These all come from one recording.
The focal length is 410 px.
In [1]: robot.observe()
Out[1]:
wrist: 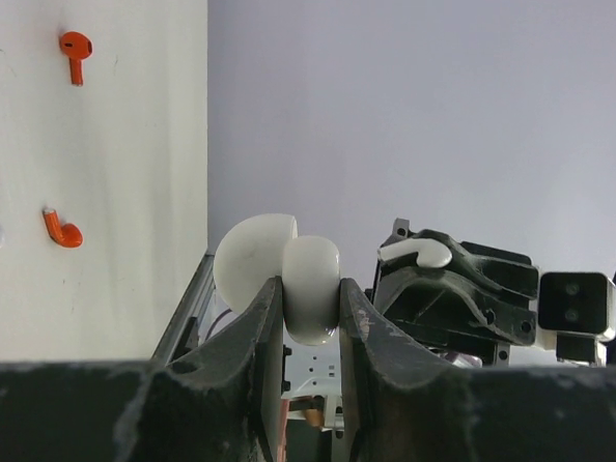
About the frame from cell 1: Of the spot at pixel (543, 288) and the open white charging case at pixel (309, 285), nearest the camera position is the open white charging case at pixel (309, 285).
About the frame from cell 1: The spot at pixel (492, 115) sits 76.1 centimetres from the camera.
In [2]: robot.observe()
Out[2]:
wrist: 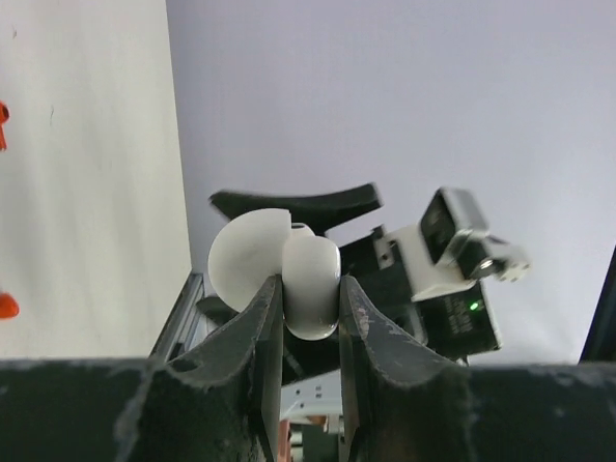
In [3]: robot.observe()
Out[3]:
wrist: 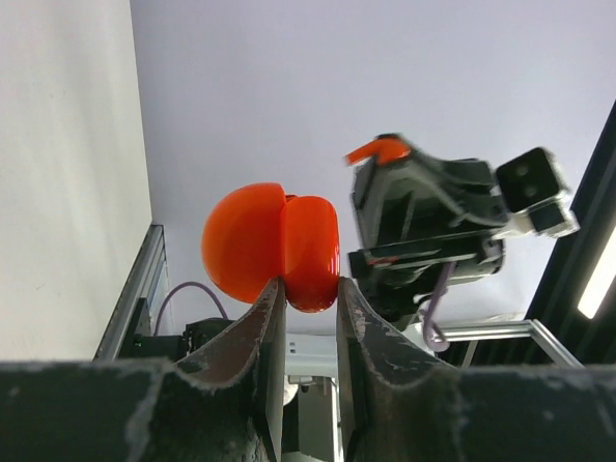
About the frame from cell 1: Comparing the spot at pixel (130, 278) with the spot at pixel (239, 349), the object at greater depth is the spot at pixel (130, 278).
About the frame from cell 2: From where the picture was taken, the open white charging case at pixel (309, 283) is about 13.2 centimetres away.
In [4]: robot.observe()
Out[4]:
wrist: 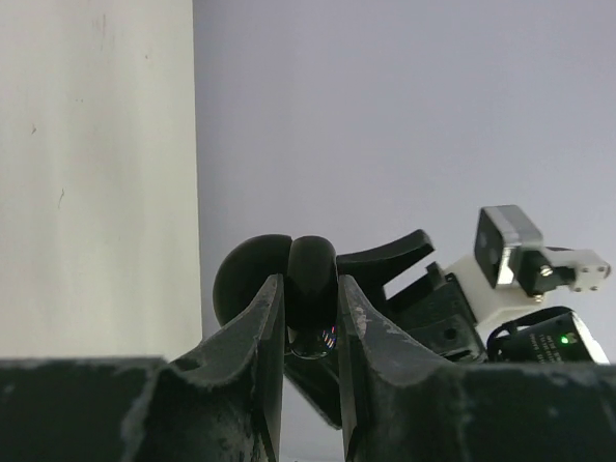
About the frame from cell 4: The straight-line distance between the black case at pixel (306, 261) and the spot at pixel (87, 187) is 30.8 centimetres.
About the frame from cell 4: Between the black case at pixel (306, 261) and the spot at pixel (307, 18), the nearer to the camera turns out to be the black case at pixel (306, 261).
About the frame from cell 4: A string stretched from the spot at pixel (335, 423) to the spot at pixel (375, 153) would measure 56.7 centimetres.
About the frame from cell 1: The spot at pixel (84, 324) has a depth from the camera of 29.5 centimetres.
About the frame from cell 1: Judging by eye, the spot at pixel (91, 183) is 29.2 centimetres from the camera.
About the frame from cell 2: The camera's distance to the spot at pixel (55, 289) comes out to 31.4 centimetres.
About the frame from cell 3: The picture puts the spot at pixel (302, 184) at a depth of 79.6 centimetres.
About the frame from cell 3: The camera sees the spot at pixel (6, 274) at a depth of 26.1 centimetres.
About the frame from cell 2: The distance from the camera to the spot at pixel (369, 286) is 26.7 centimetres.
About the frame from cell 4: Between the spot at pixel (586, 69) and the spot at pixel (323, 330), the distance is 79.9 centimetres.
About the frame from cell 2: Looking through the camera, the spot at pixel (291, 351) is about 24.6 centimetres away.
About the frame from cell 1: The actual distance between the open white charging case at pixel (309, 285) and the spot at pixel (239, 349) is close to 5.1 centimetres.
